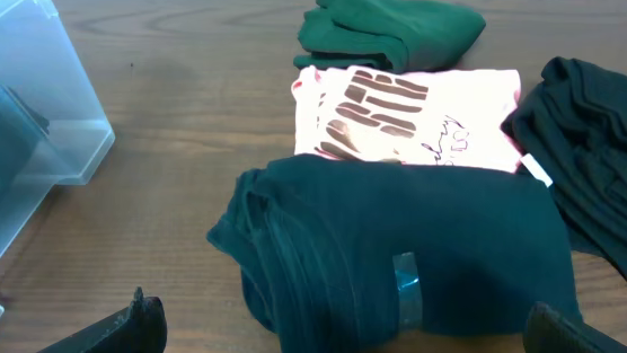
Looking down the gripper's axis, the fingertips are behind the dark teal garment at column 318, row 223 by 5 in.
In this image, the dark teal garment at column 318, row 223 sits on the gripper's left.
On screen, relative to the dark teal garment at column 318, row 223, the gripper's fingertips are lower.
